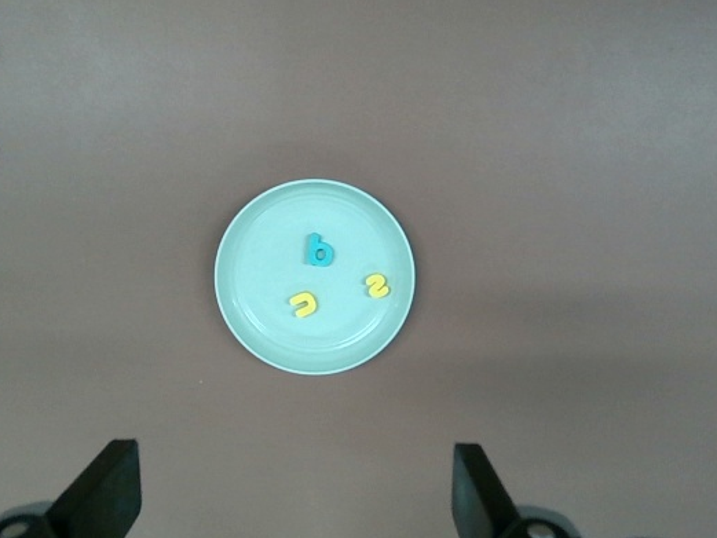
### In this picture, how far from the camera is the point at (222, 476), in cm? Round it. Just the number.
60

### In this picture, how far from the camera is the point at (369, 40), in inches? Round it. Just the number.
20

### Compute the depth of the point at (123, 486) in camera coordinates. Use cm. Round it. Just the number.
14

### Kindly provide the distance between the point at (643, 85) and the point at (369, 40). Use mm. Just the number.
273

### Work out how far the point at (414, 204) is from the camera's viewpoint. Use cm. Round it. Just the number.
54

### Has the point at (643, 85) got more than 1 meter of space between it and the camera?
no

